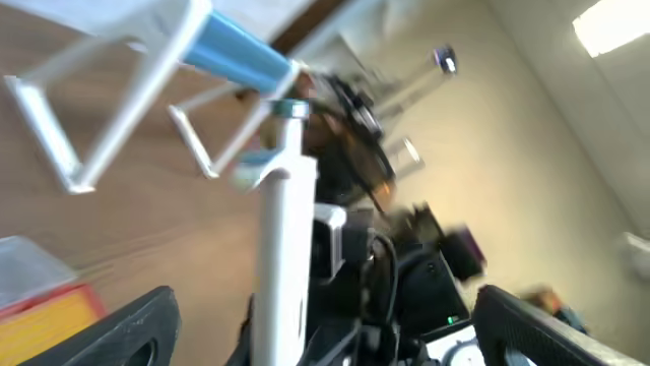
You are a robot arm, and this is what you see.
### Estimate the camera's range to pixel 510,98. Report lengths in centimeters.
Roughly 377.5 centimeters.

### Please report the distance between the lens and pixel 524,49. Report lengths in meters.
Roughly 3.692 meters.

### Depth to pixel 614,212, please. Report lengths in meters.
Roughly 3.695 meters.

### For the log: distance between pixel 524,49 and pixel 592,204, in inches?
Roughly 76.1 inches.

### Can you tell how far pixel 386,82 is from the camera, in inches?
Roughly 155.0 inches.

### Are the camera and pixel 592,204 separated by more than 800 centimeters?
No.

